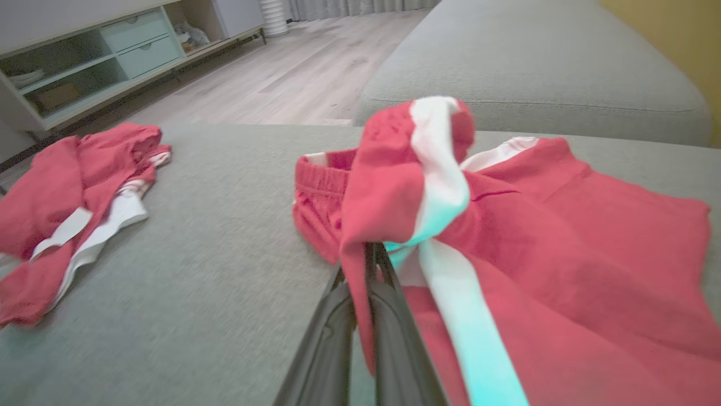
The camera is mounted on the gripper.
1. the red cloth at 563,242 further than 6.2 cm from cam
yes
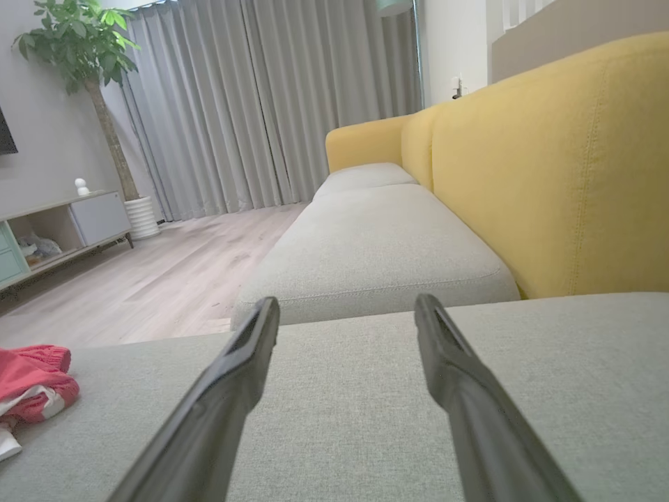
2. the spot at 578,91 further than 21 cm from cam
yes
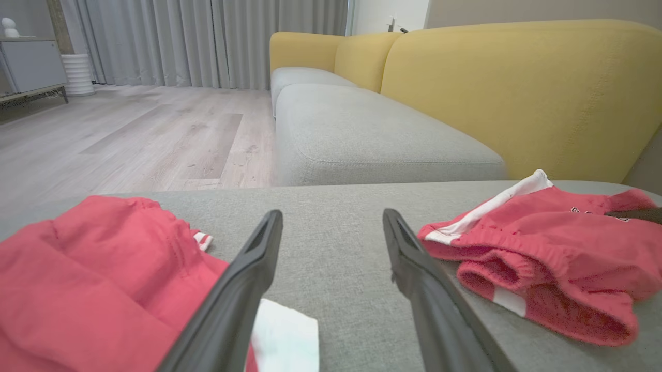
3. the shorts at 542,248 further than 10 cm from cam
yes
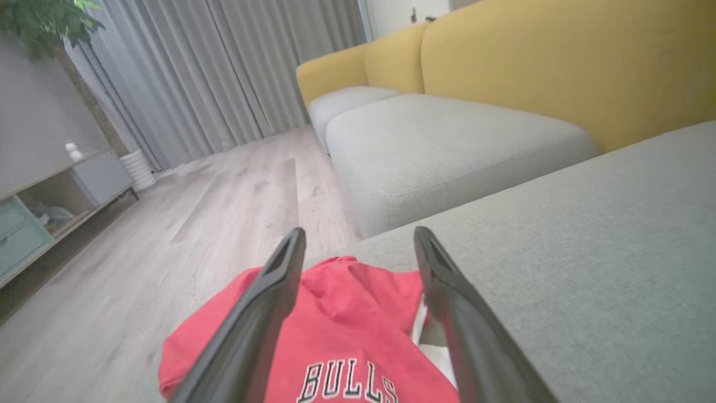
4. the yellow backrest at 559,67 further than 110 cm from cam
no
